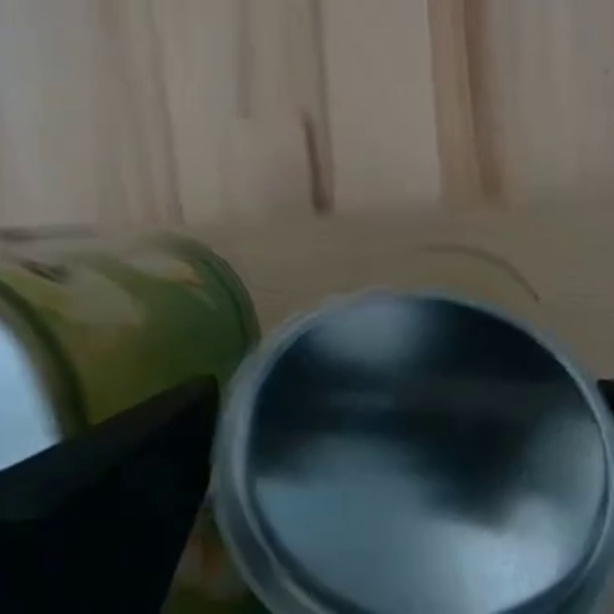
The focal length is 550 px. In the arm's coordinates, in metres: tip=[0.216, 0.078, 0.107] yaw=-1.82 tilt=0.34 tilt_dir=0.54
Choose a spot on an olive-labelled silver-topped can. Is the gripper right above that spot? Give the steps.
Olive-labelled silver-topped can: pixel (423, 478)
Where the gripper would land: (419, 408)
Offset right in the image ≈ 0.004 m
Offset up in the image ≈ -0.005 m
Image right, in the arm's axes = (cos(yaw), sin(yaw)) = (cos(-1.82), sin(-1.82)) = (-0.247, -0.969)
Image up, in the arm's axes = (-sin(yaw), cos(yaw)) = (0.969, -0.247)
Move = offset right × image right + offset up × image up = 0.004 × (-0.247, -0.969) + (-0.005) × (0.969, -0.247) = (-0.006, -0.003) m
New position = tip + move = (0.216, 0.078) + (-0.006, -0.003) = (0.210, 0.075) m
Distance to move = √((-0.006)² + (-0.003)²) = 0.007 m
Lined up (within 0.02 m)? 0.007 < 0.02, so yes
